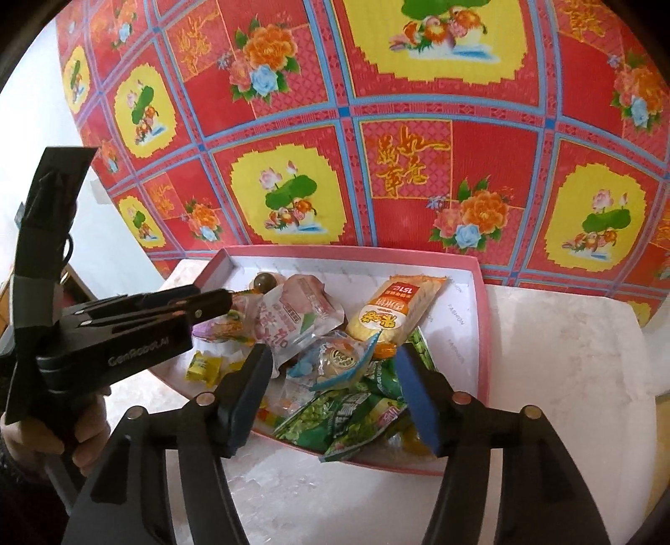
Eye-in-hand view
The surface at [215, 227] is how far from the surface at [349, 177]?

18 cm

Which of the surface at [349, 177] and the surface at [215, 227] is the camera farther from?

the surface at [215, 227]

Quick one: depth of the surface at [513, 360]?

16 cm

